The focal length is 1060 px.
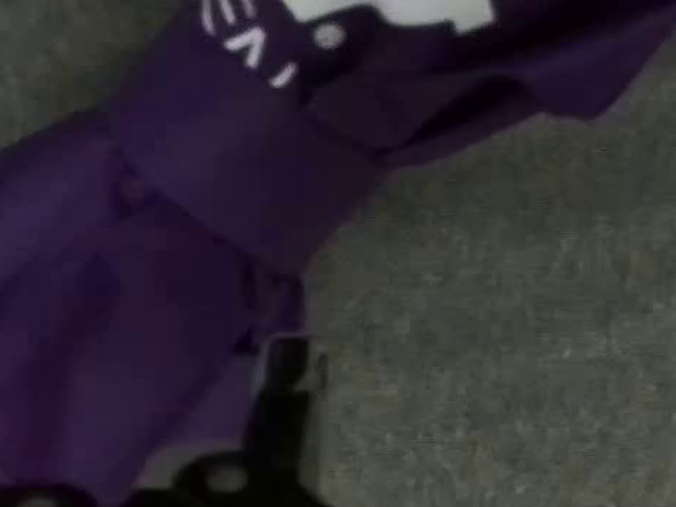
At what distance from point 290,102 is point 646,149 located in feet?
0.330

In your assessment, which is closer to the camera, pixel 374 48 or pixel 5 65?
pixel 374 48

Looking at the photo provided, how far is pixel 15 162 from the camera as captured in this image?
0.188 m

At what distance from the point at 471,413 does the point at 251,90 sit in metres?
0.117

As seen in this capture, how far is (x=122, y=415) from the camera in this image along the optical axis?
7.07 inches

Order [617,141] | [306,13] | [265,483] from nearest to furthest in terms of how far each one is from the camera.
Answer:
[265,483] → [306,13] → [617,141]

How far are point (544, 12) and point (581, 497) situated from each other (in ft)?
0.509

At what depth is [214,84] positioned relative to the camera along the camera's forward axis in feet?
0.561

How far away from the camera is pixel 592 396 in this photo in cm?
25.8

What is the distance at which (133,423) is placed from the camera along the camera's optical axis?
7.14 inches

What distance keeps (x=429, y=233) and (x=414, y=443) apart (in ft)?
0.179

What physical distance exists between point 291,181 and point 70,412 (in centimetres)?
5.2

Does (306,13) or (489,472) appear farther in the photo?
(489,472)

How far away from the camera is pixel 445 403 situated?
25.3cm

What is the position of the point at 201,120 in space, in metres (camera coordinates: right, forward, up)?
(-0.021, 0.172, 0.021)

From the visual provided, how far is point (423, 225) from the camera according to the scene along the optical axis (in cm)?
23.4

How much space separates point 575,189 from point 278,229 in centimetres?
8.6

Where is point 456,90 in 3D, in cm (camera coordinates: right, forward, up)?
(1.8, 16.2, 2.5)

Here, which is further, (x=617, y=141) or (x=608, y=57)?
(x=617, y=141)

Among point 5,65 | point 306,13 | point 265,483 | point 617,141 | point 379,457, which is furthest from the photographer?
point 379,457

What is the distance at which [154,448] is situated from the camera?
18.8cm

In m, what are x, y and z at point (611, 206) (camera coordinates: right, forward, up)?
(0.062, 0.238, 0.011)

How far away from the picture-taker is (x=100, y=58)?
0.694 ft
